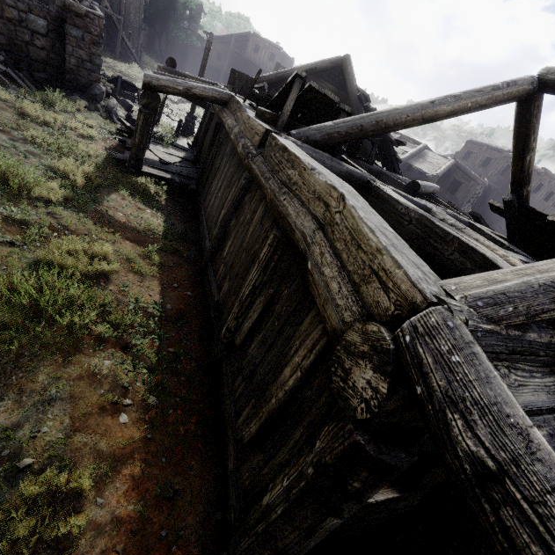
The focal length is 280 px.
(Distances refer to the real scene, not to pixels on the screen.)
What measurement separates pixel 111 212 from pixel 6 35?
32.8 ft

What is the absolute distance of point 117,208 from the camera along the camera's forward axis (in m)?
7.06

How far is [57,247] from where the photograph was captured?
4.78 metres

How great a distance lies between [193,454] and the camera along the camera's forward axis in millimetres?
3544

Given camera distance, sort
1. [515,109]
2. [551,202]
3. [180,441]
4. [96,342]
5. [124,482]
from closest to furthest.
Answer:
[124,482], [180,441], [96,342], [515,109], [551,202]

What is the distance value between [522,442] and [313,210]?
8.15 ft

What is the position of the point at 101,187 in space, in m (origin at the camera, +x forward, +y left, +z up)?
(7.14, 4.46, 2.28)

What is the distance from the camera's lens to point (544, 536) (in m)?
1.03

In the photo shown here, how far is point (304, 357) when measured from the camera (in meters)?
2.57

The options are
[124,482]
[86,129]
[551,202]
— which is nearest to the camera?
[124,482]

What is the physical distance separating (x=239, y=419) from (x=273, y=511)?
1.23 m

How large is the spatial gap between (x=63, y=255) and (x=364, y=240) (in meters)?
5.03

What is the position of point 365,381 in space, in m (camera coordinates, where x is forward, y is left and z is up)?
(1.79, -0.56, -0.66)

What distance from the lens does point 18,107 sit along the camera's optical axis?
8.04 metres

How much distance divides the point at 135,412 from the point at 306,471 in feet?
8.19

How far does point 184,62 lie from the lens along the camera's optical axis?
174 ft

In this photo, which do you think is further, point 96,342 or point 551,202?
point 551,202

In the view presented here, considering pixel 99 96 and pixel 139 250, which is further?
pixel 99 96

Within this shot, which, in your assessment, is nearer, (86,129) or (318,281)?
(318,281)

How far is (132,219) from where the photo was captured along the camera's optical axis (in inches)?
274

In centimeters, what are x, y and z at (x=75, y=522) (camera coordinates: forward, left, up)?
(262, 189, -229)

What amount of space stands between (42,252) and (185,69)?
6381 centimetres

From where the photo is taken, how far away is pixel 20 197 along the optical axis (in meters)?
5.51
